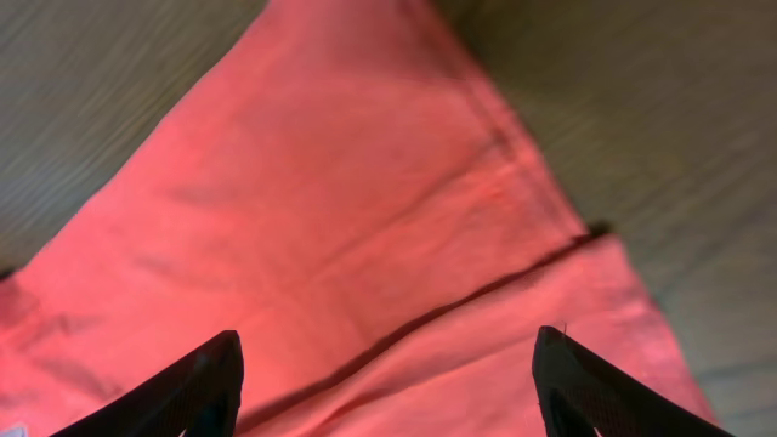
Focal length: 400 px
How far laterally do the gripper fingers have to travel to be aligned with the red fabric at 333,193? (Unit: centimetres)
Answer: 3 centimetres to the left.
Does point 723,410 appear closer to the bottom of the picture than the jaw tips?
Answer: Yes.
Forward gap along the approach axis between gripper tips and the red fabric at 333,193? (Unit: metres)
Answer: 0.15 metres.
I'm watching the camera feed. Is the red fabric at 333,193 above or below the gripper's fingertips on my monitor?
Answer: Above.
